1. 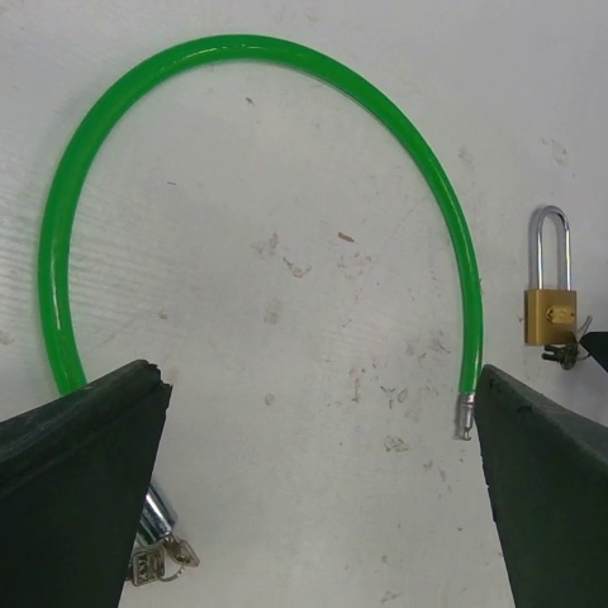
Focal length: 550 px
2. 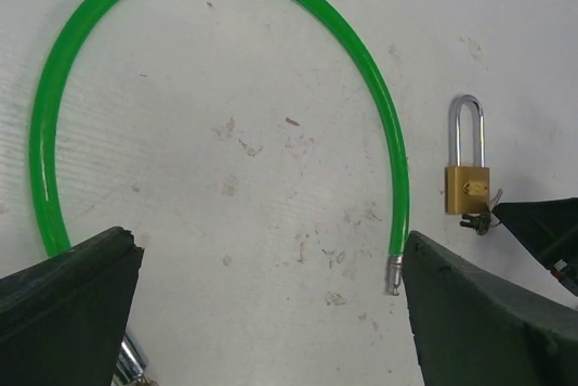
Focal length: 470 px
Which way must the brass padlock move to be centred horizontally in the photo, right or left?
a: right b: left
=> b: left
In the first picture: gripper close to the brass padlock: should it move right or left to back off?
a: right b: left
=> b: left
